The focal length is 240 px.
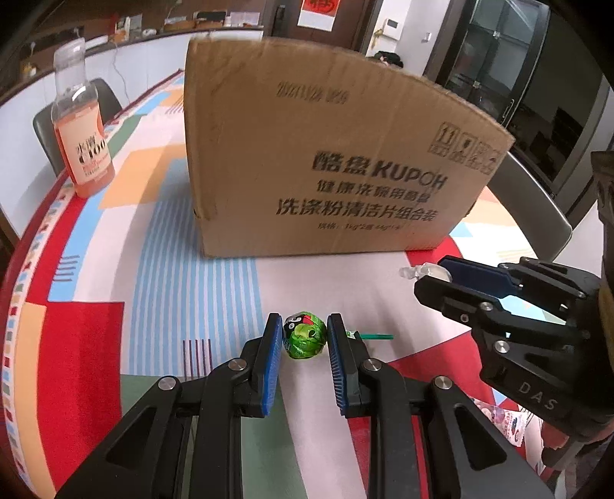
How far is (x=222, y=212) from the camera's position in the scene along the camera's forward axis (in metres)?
0.135

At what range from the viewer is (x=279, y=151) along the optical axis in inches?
4.31

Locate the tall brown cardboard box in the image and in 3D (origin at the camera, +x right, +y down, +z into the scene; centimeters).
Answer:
(325, 152), at (1.1, -5.7, 11.5)

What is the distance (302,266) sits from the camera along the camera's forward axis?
18.9cm

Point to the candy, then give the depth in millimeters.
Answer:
(422, 270), 133 millimeters

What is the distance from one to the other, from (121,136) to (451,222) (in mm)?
491

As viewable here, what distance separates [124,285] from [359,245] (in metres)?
0.195

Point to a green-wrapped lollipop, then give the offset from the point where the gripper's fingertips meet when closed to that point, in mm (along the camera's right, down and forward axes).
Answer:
(305, 339), offset (1, 2, -23)

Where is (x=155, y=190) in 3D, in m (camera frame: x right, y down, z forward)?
(-0.161, -0.077, 0.210)

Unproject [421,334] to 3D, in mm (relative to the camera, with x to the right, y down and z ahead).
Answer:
(97, 60, 172)

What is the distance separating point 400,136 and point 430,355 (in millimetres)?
163

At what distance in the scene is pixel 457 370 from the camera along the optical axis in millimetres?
156

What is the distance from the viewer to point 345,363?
0.254 feet

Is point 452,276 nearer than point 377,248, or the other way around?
point 452,276

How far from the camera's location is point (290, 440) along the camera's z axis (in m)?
0.112

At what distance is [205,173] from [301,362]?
12.7 centimetres

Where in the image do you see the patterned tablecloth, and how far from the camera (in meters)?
[172,291], 0.154 meters

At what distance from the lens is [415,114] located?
0.099 metres

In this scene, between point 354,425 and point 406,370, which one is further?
point 406,370

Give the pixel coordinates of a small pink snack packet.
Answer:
(506, 419)

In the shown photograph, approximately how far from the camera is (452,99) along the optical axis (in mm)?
89

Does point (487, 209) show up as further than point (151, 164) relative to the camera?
Yes
